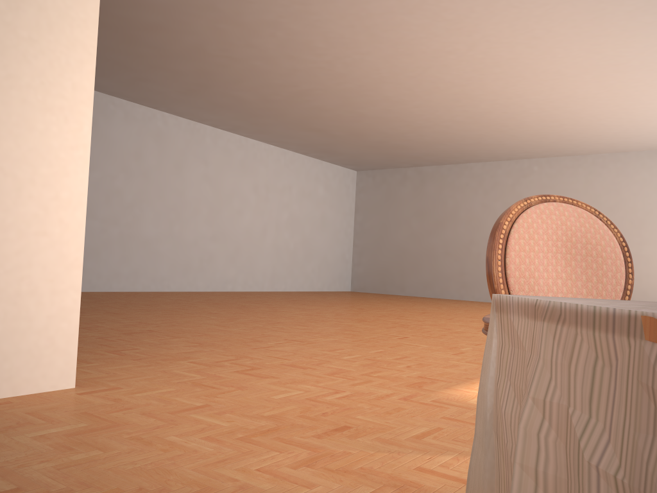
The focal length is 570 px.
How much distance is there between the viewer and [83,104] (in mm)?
3033

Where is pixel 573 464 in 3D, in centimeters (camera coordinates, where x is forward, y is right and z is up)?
(65, 28, -24)

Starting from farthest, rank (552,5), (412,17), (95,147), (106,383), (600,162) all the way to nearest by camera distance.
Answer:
1. (600,162)
2. (95,147)
3. (412,17)
4. (552,5)
5. (106,383)

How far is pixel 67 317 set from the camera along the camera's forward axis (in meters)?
2.99

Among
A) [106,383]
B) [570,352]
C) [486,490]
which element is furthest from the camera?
[106,383]

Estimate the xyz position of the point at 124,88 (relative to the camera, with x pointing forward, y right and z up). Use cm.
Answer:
(1106, -397, 321)

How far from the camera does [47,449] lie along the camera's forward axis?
2052mm

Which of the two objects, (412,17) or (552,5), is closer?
(552,5)

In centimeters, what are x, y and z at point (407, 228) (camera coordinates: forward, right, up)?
(1772, 245, 77)

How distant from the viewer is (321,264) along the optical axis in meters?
17.5

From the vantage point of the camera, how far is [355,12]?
7289mm

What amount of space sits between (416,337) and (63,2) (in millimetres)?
4602

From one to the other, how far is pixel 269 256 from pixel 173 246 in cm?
323

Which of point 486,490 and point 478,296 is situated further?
point 478,296

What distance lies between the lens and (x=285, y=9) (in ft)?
24.0

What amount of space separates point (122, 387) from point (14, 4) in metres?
2.00

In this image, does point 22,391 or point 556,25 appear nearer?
point 22,391

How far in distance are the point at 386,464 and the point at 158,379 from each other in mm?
1757

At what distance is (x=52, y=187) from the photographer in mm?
2913

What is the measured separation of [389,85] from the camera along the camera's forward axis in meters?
10.0

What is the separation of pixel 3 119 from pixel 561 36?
284 inches

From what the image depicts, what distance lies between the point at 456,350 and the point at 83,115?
3823mm

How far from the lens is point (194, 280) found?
13481 millimetres
